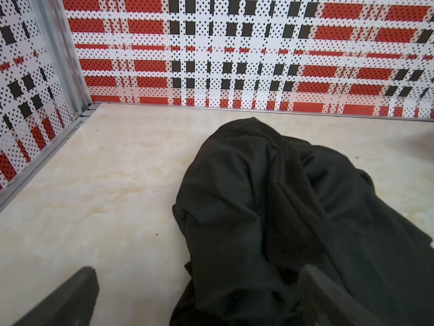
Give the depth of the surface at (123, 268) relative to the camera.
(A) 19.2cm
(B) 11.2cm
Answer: A
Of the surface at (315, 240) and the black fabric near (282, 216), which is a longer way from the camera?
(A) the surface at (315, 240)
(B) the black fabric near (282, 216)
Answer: B
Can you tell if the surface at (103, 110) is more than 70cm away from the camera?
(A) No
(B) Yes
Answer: A
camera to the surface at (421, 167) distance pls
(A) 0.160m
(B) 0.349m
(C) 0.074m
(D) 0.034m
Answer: B
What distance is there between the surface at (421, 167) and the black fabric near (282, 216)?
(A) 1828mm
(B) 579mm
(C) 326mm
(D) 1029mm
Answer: C
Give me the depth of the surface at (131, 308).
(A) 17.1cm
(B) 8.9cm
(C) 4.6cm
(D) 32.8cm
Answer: A
